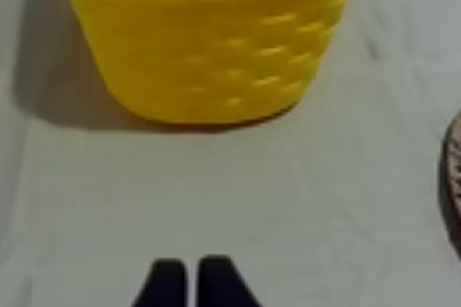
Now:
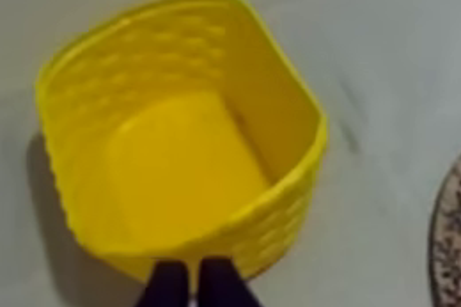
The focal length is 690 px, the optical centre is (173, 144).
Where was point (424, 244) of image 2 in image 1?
[439, 144]
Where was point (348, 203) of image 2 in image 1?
[359, 95]
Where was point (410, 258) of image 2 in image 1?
[420, 152]
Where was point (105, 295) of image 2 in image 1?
[63, 108]
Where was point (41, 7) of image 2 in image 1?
out of view
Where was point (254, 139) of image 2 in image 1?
hidden
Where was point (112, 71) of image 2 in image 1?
out of view
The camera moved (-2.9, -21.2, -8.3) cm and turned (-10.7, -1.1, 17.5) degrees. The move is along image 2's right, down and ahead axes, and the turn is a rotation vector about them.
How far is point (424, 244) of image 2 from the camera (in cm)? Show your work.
Same point in image 1: (439, 144)
Lens distortion: too large to triangulate
Depth by eye ≈ 50.8 cm
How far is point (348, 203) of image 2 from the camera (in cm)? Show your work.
Same point in image 1: (359, 95)
Lens distortion: too large to triangulate
Depth by eye ≈ 54.8 cm
